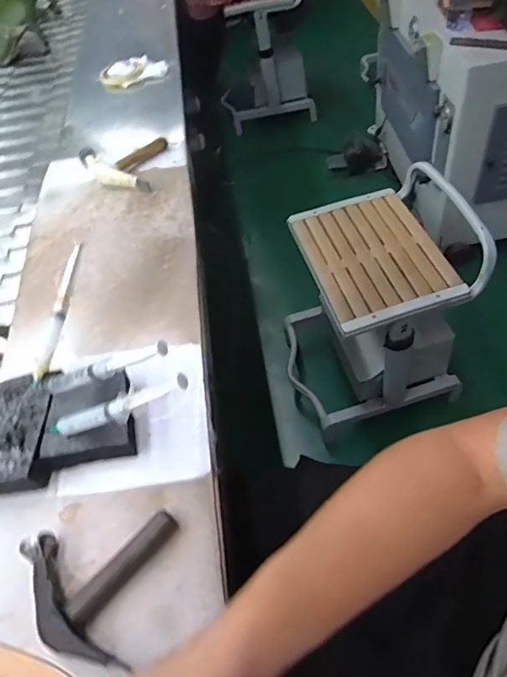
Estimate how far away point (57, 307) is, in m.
0.530
